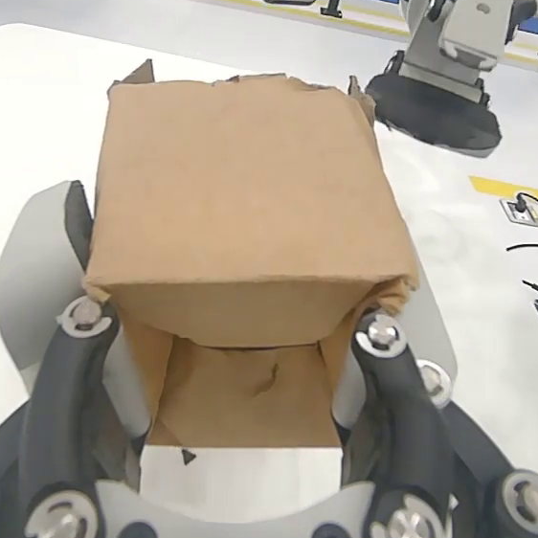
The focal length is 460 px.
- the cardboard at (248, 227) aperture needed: 70 millimetres
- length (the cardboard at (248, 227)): 107 millimetres
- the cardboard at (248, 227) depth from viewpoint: 106 millimetres
